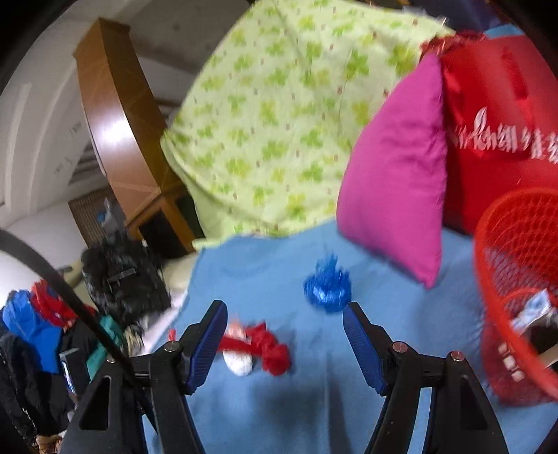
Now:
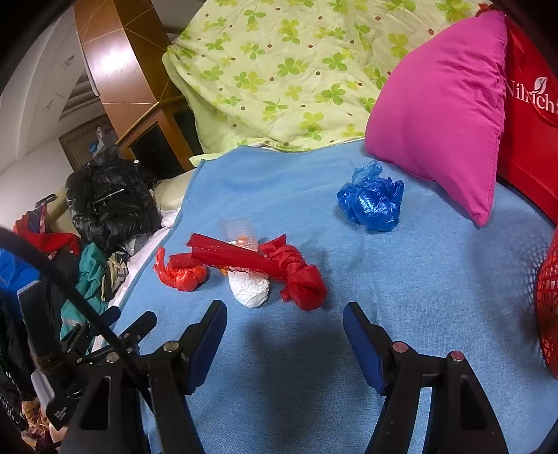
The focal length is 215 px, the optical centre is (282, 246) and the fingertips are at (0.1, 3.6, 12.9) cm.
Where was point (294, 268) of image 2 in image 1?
[266, 347]
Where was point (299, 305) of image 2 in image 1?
[272, 373]
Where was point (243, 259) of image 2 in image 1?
[230, 342]
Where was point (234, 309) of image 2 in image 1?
[228, 376]
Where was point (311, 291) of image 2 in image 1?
[280, 363]
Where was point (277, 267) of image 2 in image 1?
[256, 347]
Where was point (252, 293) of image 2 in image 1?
[240, 364]
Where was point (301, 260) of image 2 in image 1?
[274, 341]
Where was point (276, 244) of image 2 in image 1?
[257, 330]
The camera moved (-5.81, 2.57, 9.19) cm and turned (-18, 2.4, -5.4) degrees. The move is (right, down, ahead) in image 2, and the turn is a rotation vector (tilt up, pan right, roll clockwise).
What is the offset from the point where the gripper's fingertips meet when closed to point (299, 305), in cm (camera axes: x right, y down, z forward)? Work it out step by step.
Same point in image 1: (272, 373)
Lens distortion: too large to triangulate
Estimated depth ≈ 20.7 cm
Right of the camera ≈ 1.7 cm
Down from the camera ≈ 5.9 cm
From the fingertips = (right, down, depth) - fingertips = (1.7, 5.9, 20.7) - (0.1, 3.6, 12.9) = (1.6, 2.3, 7.8) cm
Between the fingers? no
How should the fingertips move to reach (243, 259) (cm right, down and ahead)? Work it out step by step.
Same point in image 1: (230, 342)
Lens distortion: too large to triangulate
Estimated depth ≈ 22.3 cm
Right of the camera = (x - centre x) * depth / focal length = (243 - 282) * 22.3 / 215 = -4.0 cm
Down from the camera = (y - centre y) * depth / focal length = (259 - 246) * 22.3 / 215 = 1.3 cm
From the fingertips = (right, down, depth) - fingertips = (-4.0, 1.3, 22.3) - (0.1, 3.6, 12.9) = (-4.1, -2.3, 9.4) cm
Between the fingers? no
